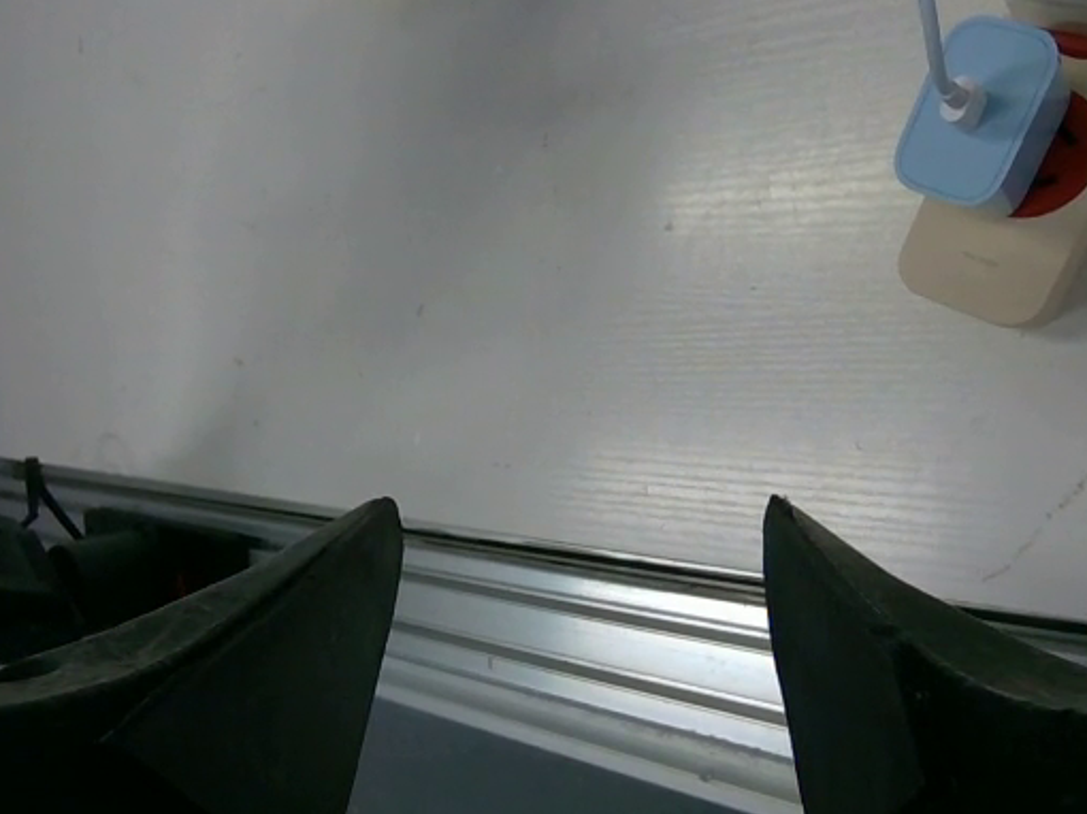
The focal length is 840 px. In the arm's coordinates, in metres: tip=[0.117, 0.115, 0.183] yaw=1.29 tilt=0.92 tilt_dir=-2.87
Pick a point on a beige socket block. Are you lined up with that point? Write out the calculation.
Beige socket block: pixel (996, 263)
Where the gripper would land if lowered straight down: (889, 413)
Offset right in the picture ≈ 0.038 m
Offset up in the picture ≈ 0.050 m
Picture right, in the arm's axes = (cos(yaw), sin(yaw)) = (cos(1.29), sin(1.29)) = (0.277, 0.961)
Picture up, in the arm's axes = (-sin(yaw), cos(yaw)) = (-0.961, 0.277)
Move = offset right * picture right + offset up * picture up = 0.038 * (0.277, 0.961) + 0.050 * (-0.961, 0.277) = (-0.038, 0.050) m
Goal = tip + move = (0.117, 0.115) + (-0.038, 0.050) = (0.079, 0.165) m
Distance to move = sqrt((-0.038)^2 + 0.050^2) = 0.063 m
Lined up (within 0.02 m)? 0.063 >= 0.02, so no
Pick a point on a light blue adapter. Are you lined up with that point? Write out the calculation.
Light blue adapter: pixel (981, 114)
Where the gripper would land if lowered straight down: (889, 413)
Offset right in the picture ≈ 0.043 m
Offset up in the picture ≈ 0.083 m
Picture right, in the arm's axes = (cos(yaw), sin(yaw)) = (cos(1.29), sin(1.29)) = (0.277, 0.961)
Picture up, in the arm's axes = (-sin(yaw), cos(yaw)) = (-0.961, 0.277)
Move = offset right * picture right + offset up * picture up = 0.043 * (0.277, 0.961) + 0.083 * (-0.961, 0.277) = (-0.068, 0.064) m
Goal = tip + move = (0.117, 0.115) + (-0.068, 0.064) = (0.049, 0.179) m
Distance to move = sqrt((-0.068)^2 + 0.064^2) = 0.093 m
Lined up (within 0.02 m)? 0.093 >= 0.02, so no
